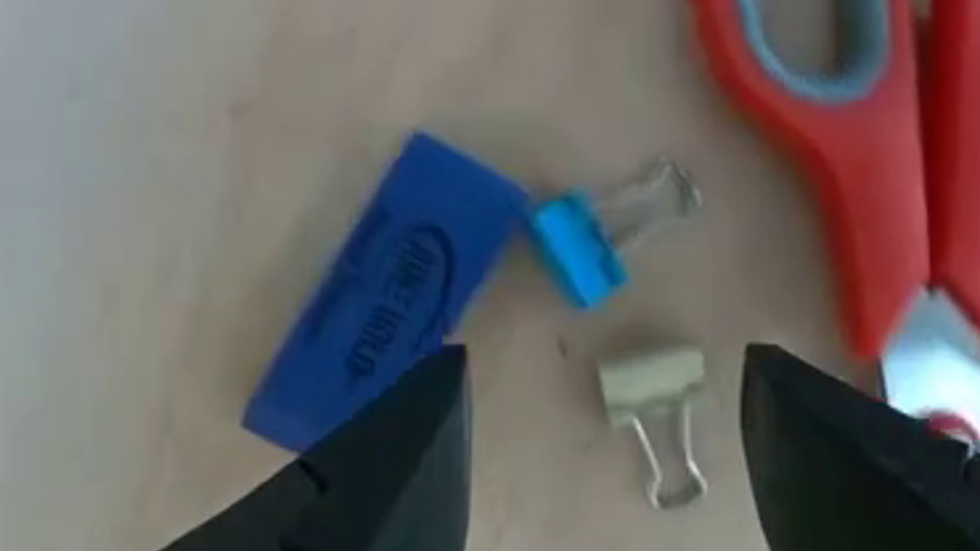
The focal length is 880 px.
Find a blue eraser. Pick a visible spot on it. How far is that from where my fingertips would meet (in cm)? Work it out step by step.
Where the fingertips would meet: at (630, 388), depth ≈ 10.9 cm
Blue eraser: at (446, 213), depth ≈ 11.8 cm
Forward = object depth - fingertip depth = 11.8 - 10.9 = 0.9 cm
Right of the fingertips ≈ -2.4 cm
Down from the fingertips ≈ -2.2 cm
Total distance = √(forward² + right² + down²) = √(0.9² + (-2.4)² + (-2.2)²) = 3.4 cm
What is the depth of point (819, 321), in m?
0.127
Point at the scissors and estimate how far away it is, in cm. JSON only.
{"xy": [909, 128], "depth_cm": 11.8}
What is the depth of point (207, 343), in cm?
12.3
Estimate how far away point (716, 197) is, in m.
0.126
